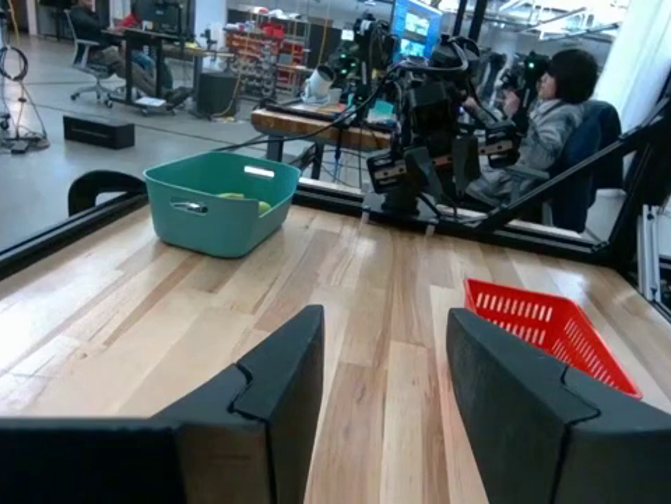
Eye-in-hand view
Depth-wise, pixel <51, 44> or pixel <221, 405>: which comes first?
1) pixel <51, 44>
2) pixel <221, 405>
2)
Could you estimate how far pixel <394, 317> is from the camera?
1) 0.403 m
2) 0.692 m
1)
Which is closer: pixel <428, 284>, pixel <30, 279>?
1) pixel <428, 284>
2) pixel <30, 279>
2)
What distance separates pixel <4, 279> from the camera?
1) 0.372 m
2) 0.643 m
1)
